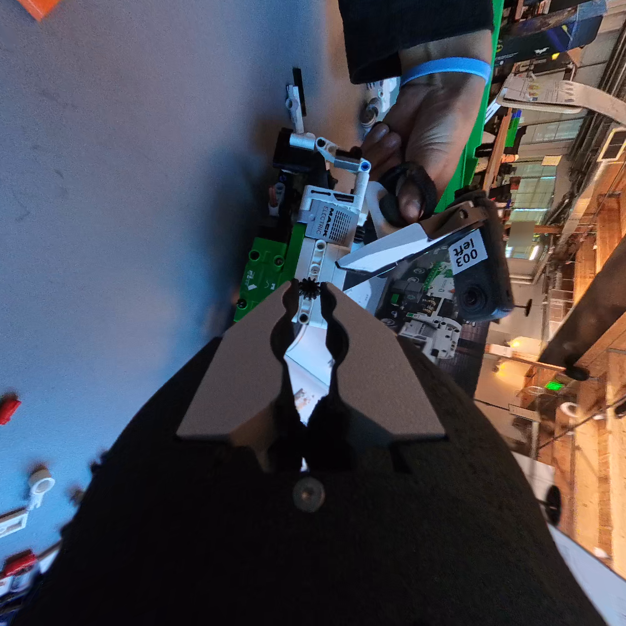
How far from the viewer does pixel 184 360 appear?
184 millimetres

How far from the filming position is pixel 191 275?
17.6 cm

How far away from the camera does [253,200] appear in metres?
0.208

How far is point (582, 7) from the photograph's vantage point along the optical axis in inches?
34.74

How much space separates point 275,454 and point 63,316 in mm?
128

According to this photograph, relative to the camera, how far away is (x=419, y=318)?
0.484 meters

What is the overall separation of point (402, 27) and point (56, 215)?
254 mm

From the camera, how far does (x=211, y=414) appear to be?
0.068 meters

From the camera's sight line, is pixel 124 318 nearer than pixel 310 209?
Yes

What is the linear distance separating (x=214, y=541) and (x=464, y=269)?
0.277 metres

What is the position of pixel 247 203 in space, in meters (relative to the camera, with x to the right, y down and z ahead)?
(-0.051, -0.085, 0.203)

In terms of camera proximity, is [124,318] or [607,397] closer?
[124,318]

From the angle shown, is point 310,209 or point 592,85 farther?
point 592,85

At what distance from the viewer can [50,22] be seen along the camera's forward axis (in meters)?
0.104

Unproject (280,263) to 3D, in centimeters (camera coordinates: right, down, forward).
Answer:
(-2.1, -3.2, 16.9)

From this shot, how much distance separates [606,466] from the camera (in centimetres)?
446.2
